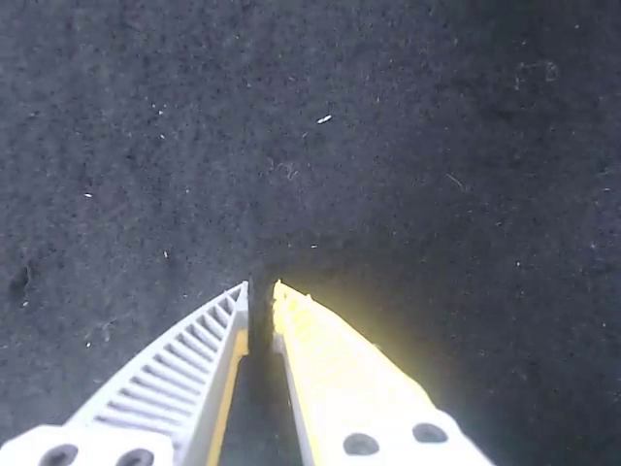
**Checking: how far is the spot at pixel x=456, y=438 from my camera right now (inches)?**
About 2.8in from the camera.

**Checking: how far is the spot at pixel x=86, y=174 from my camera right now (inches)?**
About 5.2in from the camera.

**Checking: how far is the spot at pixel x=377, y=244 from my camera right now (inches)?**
About 5.2in from the camera.

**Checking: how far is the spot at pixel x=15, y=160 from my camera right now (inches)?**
About 5.2in from the camera.

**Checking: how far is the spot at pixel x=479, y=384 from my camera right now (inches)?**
About 5.0in from the camera.

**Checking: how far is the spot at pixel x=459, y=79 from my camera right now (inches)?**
About 5.3in from the camera.

